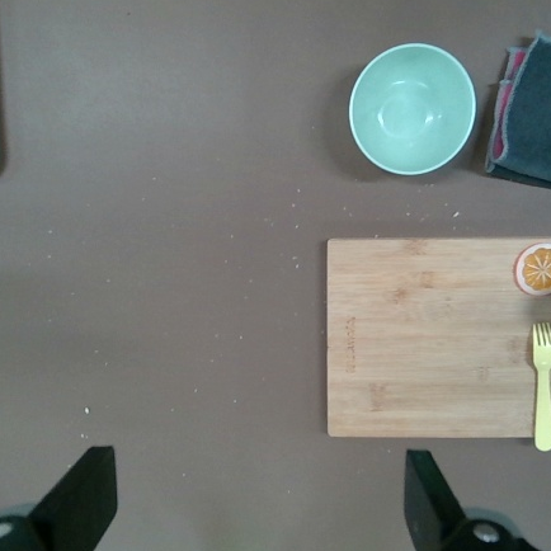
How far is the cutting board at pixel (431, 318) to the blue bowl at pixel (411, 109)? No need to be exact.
22 centimeters
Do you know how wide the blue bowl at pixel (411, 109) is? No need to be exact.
12 centimeters
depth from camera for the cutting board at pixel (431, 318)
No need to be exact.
55 centimeters
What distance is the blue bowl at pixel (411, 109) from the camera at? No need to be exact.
50 centimeters
